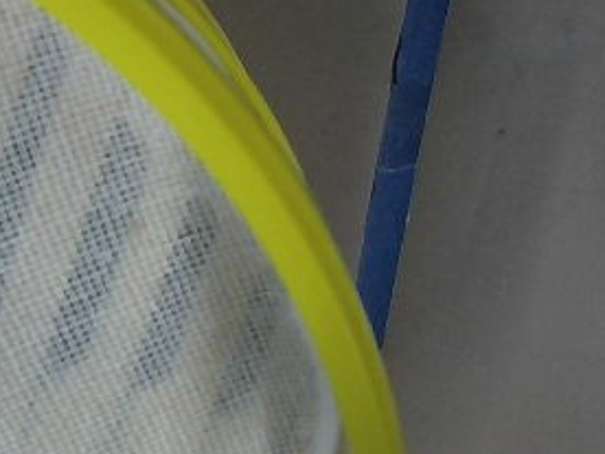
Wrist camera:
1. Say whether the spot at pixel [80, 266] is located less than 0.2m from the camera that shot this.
Yep
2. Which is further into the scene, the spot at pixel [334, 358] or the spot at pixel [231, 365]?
spot at pixel [231, 365]
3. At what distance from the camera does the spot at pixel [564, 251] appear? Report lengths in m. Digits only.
0.267
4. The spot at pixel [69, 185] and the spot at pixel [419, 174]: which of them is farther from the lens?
spot at pixel [419, 174]
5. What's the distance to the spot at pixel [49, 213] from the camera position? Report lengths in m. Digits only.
0.165
